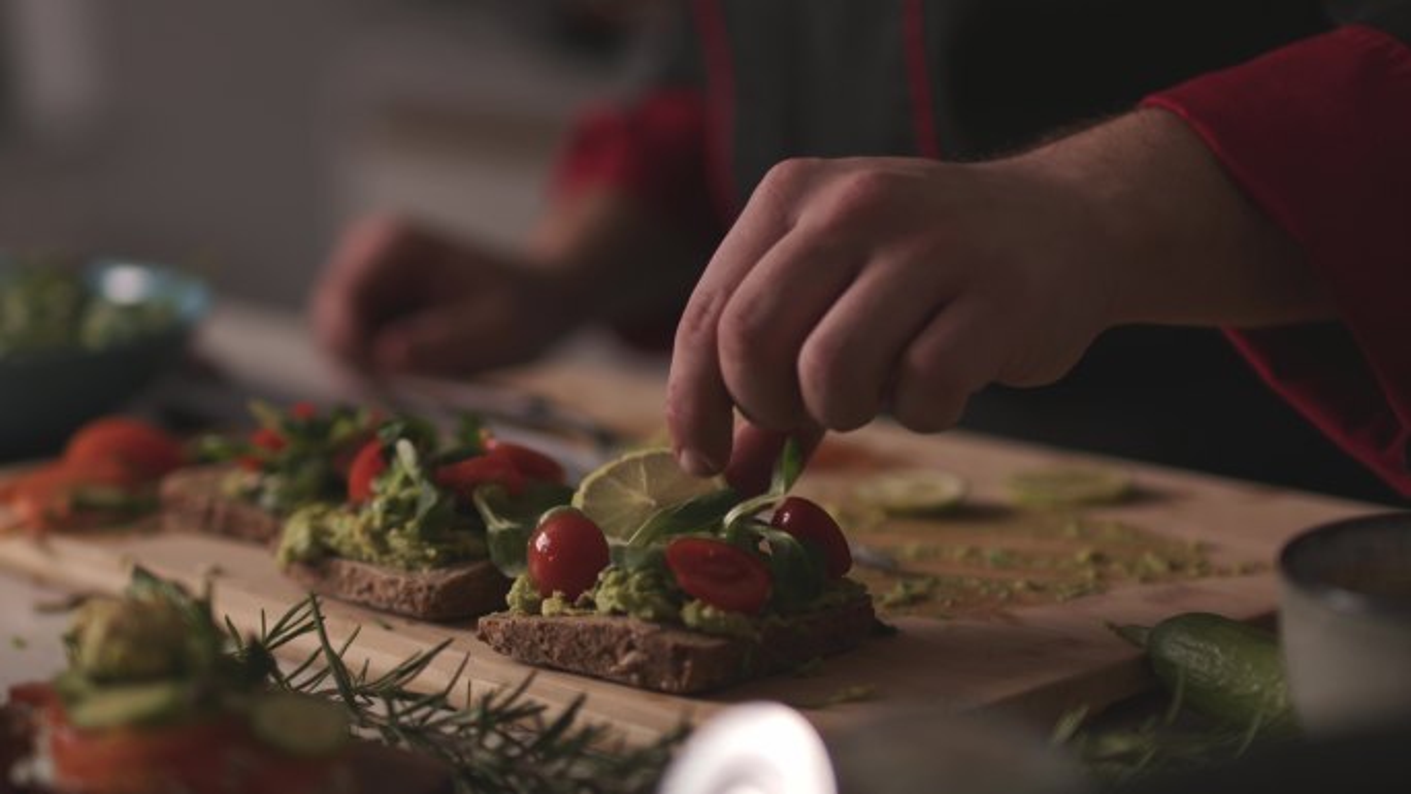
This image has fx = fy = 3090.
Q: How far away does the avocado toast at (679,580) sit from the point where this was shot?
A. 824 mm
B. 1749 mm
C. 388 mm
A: A
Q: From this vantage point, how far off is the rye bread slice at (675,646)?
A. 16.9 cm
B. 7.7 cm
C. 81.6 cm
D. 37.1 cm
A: C
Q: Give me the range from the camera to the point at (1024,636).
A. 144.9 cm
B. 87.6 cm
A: B
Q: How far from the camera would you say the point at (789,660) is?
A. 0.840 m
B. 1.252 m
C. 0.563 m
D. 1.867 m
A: A
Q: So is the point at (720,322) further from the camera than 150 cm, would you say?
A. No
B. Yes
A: A
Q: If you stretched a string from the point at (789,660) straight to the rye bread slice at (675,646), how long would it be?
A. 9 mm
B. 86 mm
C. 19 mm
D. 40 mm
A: D
